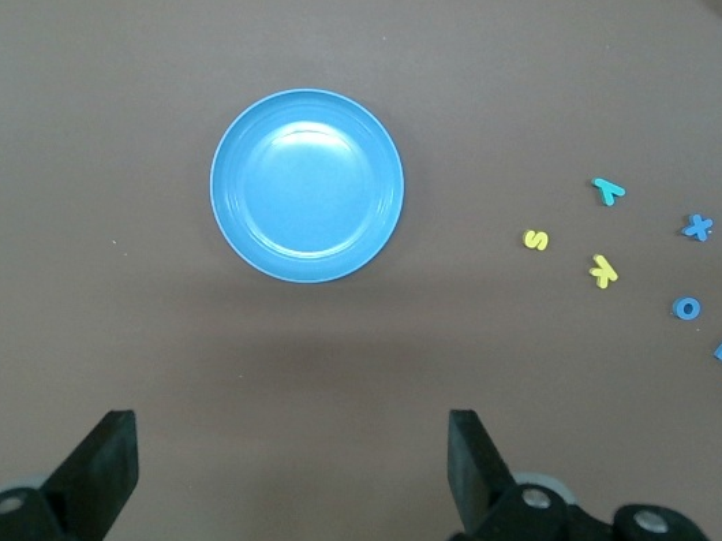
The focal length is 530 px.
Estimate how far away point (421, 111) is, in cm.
55.3
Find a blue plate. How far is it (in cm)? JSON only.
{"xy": [306, 168], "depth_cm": 55.4}
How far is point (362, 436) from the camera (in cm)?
59.2
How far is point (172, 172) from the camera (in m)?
0.564
